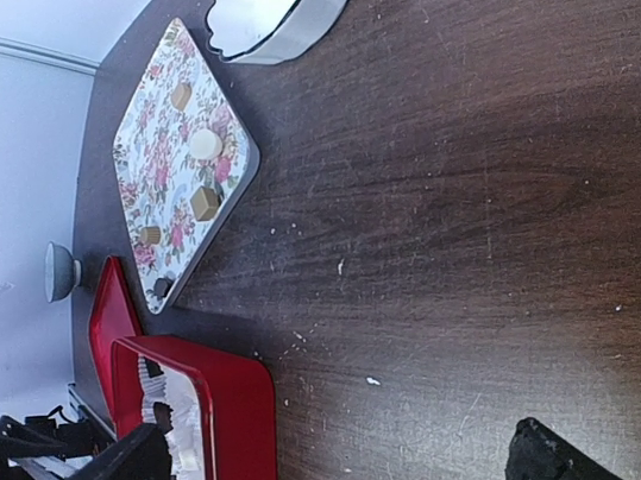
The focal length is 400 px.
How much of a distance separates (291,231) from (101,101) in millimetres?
638

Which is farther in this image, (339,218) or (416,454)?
(339,218)

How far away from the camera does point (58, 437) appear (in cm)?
51.5

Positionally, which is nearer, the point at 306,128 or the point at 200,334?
the point at 306,128

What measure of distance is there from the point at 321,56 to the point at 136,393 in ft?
1.175

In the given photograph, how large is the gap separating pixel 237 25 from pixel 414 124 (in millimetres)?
193

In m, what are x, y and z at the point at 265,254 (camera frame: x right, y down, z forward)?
(-0.039, 0.011, 0.286)

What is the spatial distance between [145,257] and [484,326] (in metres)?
0.362

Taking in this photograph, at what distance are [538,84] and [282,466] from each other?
289mm

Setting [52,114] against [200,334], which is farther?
[52,114]

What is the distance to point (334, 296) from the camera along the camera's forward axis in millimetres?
240

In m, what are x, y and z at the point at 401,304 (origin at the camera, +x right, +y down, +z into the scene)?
(0.042, 0.034, 0.208)

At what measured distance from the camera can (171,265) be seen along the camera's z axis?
38.1 cm

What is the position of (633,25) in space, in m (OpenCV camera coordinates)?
(0.143, -0.098, 0.127)

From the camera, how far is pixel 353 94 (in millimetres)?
240

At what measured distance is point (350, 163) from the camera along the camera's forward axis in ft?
0.785

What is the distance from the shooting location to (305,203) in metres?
0.262

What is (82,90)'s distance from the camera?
767 millimetres

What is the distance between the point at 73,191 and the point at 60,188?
0.101ft

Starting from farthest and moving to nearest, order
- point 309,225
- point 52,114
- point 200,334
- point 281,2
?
point 52,114
point 200,334
point 281,2
point 309,225

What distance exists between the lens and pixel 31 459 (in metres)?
0.266

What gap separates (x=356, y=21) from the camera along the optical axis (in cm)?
24.4

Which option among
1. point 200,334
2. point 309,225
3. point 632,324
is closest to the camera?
point 632,324
